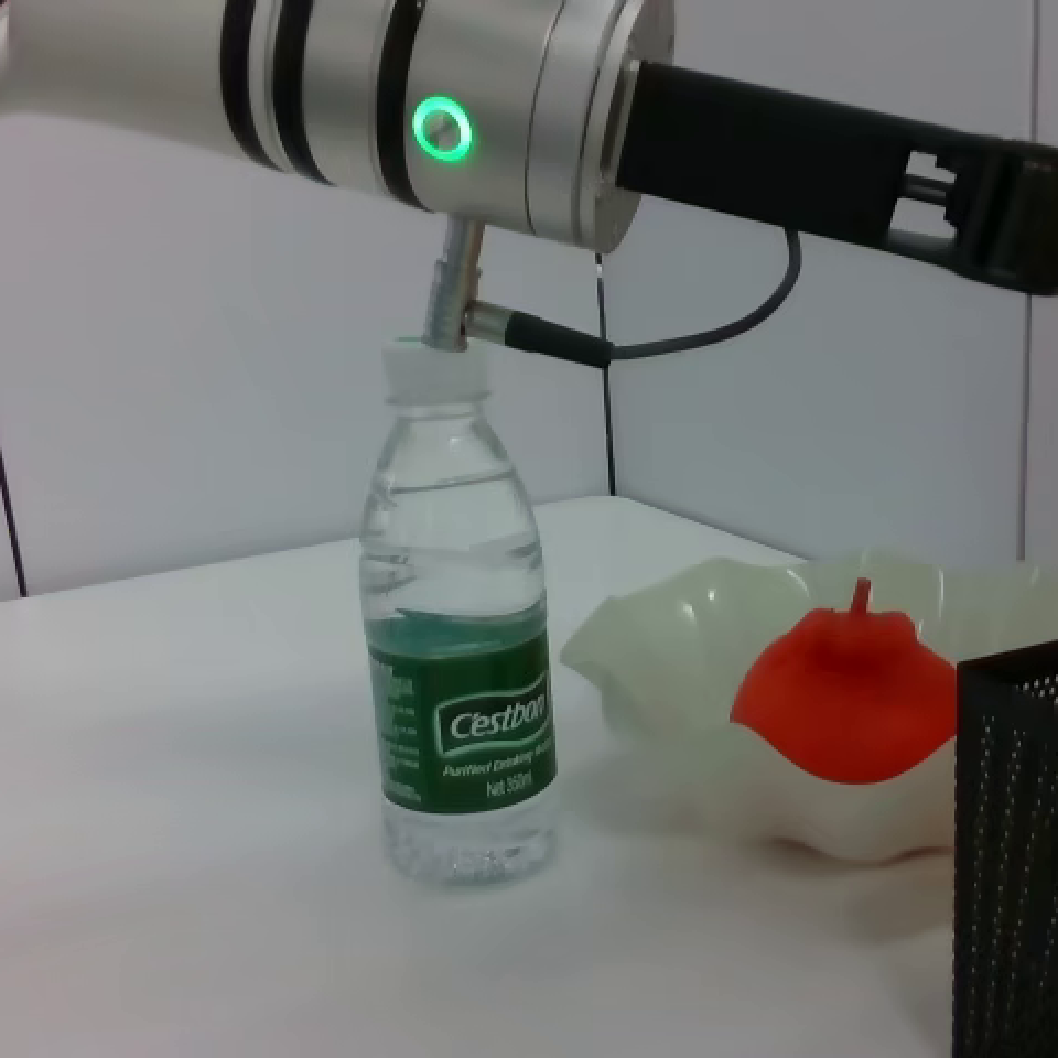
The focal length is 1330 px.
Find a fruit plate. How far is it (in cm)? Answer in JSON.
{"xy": [660, 662], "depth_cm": 53.9}
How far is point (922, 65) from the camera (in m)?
0.630
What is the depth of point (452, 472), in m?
0.413
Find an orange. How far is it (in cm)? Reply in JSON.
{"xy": [845, 693], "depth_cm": 44.6}
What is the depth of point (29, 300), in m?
0.770
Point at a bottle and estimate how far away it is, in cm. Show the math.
Pixel: (455, 662)
Opposite edges: (436, 349), (471, 879)
Span in pixels = √((471 - 436)² + (879 - 349)²) = 531 px
Real span ≈ 17.1 cm
Distance from the camera = focal length · real span / span in pixels = 1330 · 17.1 / 531 = 42.8 cm
